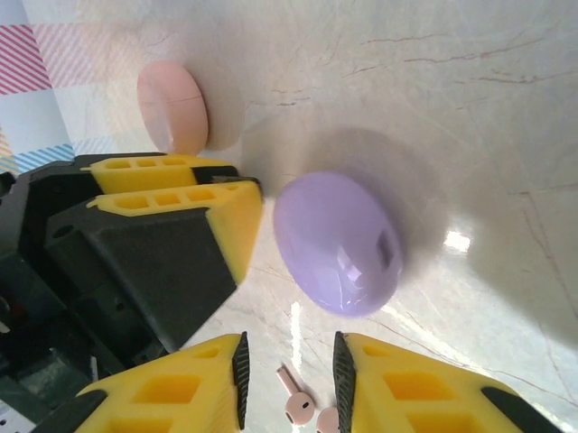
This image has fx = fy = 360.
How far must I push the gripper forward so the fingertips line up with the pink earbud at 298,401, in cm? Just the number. 6.2
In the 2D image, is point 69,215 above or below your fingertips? Above
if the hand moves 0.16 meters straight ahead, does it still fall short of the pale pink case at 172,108 No
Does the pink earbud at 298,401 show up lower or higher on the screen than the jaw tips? Lower
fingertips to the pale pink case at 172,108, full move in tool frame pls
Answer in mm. left: 54, then up: 46, then forward: 101
